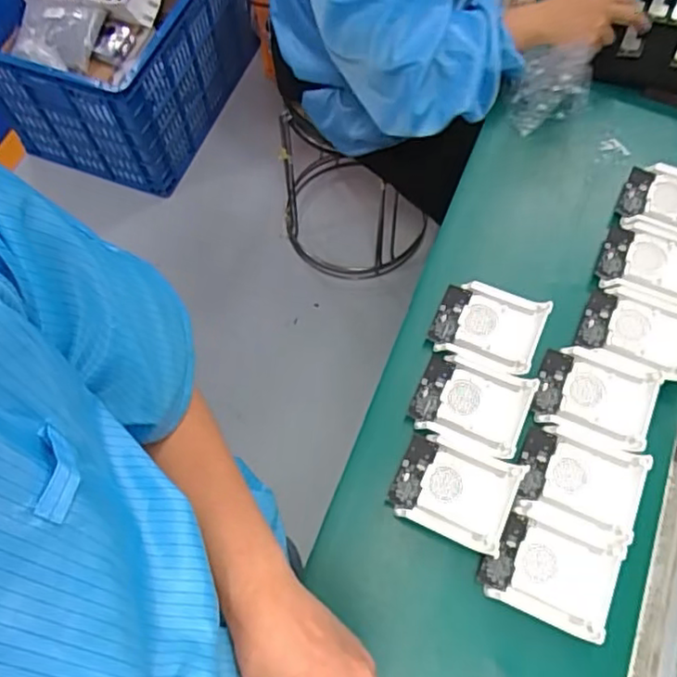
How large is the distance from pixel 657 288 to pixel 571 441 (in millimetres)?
213

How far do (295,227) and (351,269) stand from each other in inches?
7.22

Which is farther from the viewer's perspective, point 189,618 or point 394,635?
point 394,635

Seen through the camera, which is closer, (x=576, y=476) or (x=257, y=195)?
(x=576, y=476)

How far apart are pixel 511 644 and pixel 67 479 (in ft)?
1.62

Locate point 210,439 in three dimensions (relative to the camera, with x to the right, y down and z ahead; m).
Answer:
(-0.086, 0.068, 0.436)

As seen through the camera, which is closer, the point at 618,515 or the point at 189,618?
the point at 189,618

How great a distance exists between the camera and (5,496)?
22.2 cm

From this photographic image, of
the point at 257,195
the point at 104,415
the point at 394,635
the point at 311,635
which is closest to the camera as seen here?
the point at 104,415

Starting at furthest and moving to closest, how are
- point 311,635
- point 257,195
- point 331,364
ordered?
point 257,195 → point 331,364 → point 311,635

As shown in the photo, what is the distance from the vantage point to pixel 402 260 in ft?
5.37

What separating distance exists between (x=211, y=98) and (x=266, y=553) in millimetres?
1714

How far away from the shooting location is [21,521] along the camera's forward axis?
225 millimetres

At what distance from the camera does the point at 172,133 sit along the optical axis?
1.68m

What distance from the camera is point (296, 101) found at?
118.4cm

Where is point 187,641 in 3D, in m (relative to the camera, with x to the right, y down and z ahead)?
(-0.069, 0.138, 0.297)

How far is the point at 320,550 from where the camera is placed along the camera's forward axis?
2.103 ft

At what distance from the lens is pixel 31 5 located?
160.7 cm

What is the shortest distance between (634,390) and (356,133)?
2.084 feet

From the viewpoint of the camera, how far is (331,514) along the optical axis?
2.150ft

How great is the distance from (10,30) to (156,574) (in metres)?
1.77

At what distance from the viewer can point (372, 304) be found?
1609 mm

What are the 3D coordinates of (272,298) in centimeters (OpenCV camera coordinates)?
(-17.0, -10.4, 164.2)
